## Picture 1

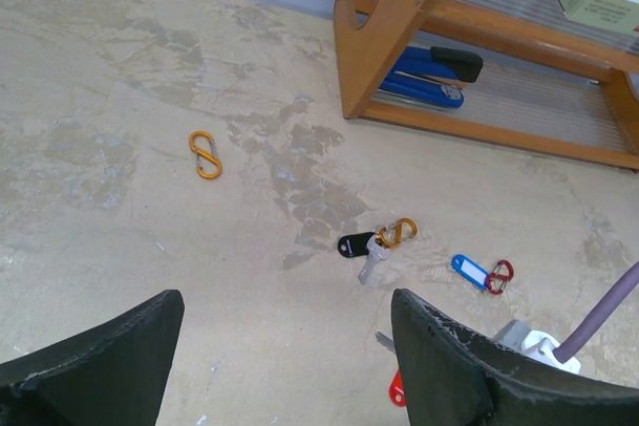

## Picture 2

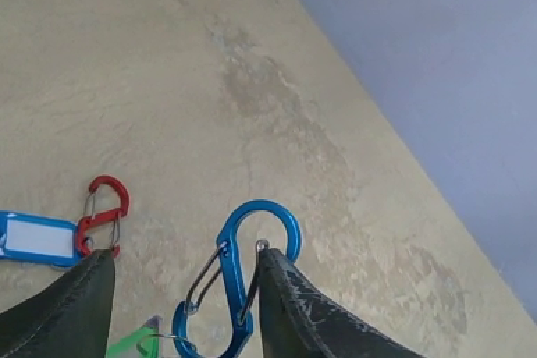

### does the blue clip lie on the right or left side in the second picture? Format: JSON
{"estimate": "left"}

